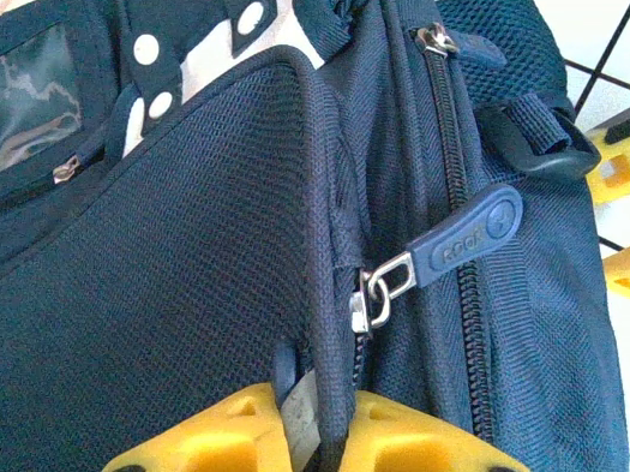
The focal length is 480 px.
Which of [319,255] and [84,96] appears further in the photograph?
[84,96]

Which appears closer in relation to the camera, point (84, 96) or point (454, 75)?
point (454, 75)

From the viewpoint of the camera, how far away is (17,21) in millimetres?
269

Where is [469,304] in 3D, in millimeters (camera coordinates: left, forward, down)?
(-34, 107, 15)

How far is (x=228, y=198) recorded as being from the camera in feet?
0.41

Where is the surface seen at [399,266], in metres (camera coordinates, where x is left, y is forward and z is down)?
(-0.017, 0.098, 0.006)

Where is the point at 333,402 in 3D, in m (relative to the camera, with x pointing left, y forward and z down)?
(-0.003, 0.076, 0.027)

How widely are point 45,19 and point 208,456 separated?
28.2 centimetres

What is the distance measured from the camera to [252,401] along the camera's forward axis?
0.08m

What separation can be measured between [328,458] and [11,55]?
0.30m

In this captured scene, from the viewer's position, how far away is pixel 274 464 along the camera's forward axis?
0.07m

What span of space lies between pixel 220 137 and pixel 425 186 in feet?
0.19

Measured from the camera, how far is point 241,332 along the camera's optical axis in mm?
114

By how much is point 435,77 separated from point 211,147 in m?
0.07

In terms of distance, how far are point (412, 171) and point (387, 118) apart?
20 millimetres

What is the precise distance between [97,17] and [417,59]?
192 millimetres

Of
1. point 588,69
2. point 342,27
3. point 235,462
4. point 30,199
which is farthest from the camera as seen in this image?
point 588,69

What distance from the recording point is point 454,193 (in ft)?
0.39

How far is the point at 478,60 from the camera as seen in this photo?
0.16 metres

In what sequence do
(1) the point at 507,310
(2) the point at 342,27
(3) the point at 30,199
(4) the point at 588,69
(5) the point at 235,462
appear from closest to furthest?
(5) the point at 235,462 → (1) the point at 507,310 → (2) the point at 342,27 → (3) the point at 30,199 → (4) the point at 588,69

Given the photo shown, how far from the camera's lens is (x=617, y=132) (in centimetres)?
17.9

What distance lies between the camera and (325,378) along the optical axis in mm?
78

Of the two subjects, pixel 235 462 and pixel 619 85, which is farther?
pixel 619 85
